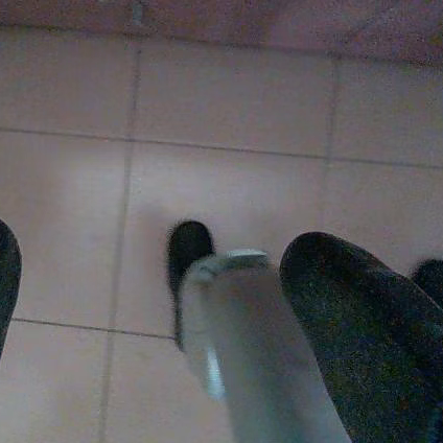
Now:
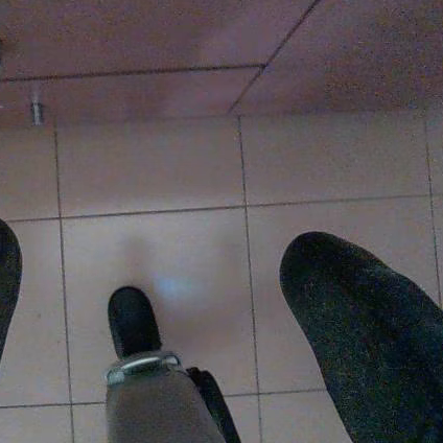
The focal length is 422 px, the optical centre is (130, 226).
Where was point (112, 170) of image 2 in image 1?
[193, 97]
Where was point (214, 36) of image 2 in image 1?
out of view
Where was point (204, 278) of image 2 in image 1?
[271, 225]
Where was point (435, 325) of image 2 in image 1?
on the gripper
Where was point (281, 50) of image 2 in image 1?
out of view
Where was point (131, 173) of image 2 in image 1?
[212, 104]
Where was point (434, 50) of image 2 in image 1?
out of view
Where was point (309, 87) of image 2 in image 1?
[442, 25]
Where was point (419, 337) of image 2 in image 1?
on the gripper
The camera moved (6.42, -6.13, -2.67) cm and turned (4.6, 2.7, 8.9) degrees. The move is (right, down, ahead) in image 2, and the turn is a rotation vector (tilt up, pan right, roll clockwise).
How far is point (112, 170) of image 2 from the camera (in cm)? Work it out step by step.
Match in image 1: (193, 97)
Lens distortion: small
Without the rotation = (193, 97) rotated by (-4.6, -2.7, -8.9) degrees = (154, 127)
Shift in y = 127 - 170 = -43 px
Pixels from centre = 127 - 226 = -99 px
Depth = (focal length * move down - pixels from centre * move ahead) / shift = (422 * (-6.13) - (-99) * (-2.67)) / (-43) = (-2586.86 - 264.33) / (-43) = -2851.19 / (-43) = 66.3 cm
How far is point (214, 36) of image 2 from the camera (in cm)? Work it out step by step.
Match in image 1: out of view, so can't triangulate
Depth by eye ~ 39.1 cm
